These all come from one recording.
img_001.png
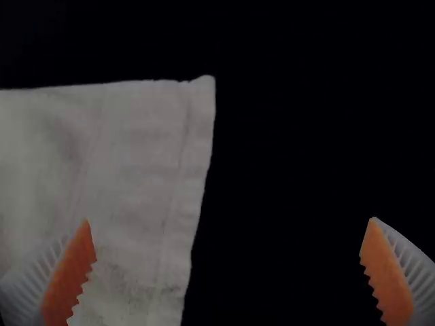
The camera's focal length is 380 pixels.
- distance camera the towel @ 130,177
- ~23.5 cm.
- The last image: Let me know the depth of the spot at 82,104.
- ~26.8 cm.
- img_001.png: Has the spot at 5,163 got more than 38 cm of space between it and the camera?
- No.
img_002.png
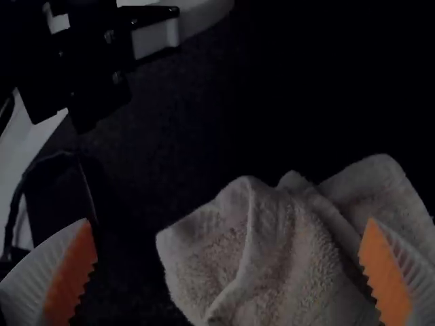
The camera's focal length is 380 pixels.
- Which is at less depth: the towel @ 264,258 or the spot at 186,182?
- The towel @ 264,258.
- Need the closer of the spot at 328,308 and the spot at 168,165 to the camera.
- The spot at 328,308.
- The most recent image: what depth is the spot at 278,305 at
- ~15.6 cm.
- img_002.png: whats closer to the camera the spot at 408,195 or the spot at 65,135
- The spot at 408,195.
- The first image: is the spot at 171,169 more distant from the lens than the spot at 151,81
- No.
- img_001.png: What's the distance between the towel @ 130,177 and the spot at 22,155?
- ~9.1 cm.
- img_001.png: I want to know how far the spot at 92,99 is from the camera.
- ~27.0 cm.
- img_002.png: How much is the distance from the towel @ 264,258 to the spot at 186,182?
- ~12.6 cm.
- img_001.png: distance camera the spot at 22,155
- ~24.1 cm.
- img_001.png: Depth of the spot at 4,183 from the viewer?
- ~23.2 cm.
